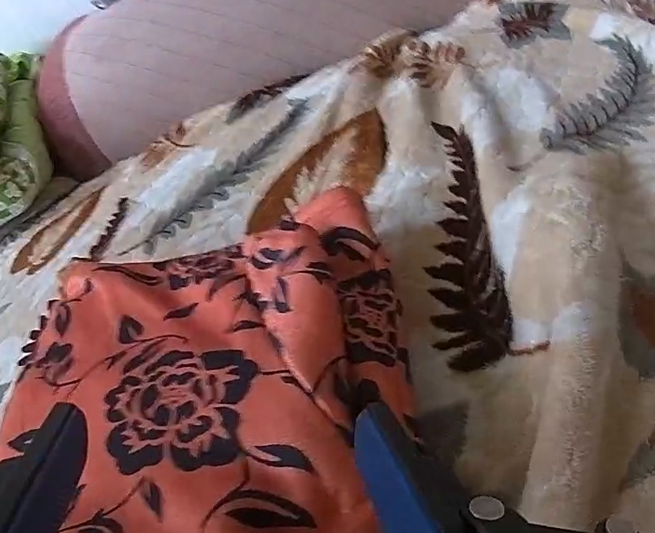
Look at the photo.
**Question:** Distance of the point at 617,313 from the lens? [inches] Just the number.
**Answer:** 8.2

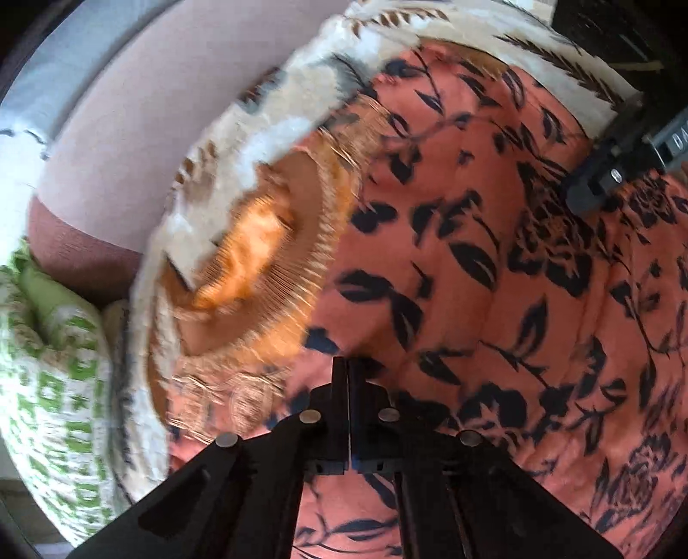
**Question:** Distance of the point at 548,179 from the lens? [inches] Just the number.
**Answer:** 4.1

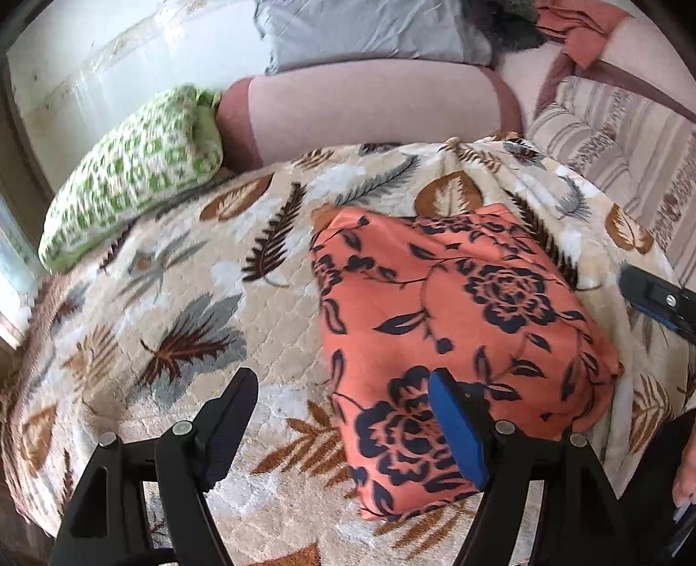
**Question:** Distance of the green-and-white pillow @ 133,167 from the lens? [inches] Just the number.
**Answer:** 16.1

